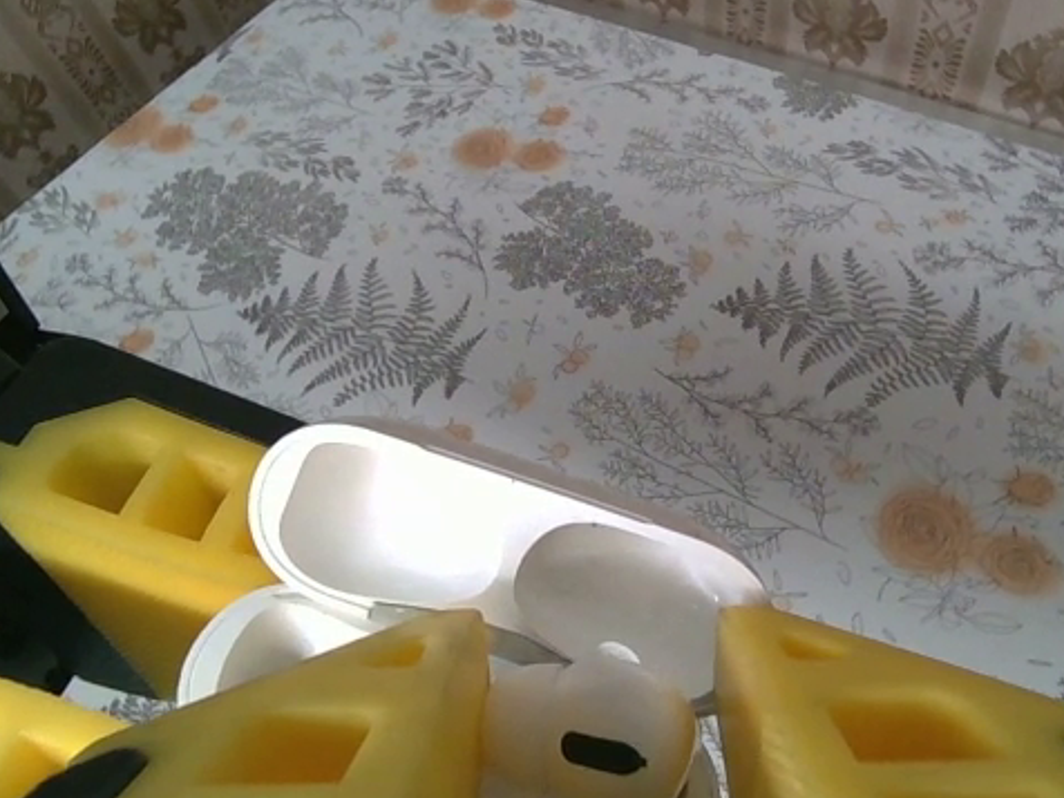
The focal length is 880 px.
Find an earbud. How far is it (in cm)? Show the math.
Pixel: (591, 732)
Edge pixels: (495, 684), (684, 776)
Apparent span = √((684 − 495)² + (776 − 684)²) = 210 px
Actual span ≈ 2.0 cm
Depth = focal length × actual span / apparent span = 880 × 2.0 / 210 = 8.4 cm
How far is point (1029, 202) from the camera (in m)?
0.52
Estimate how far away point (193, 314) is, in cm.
54.1
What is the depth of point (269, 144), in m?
0.63
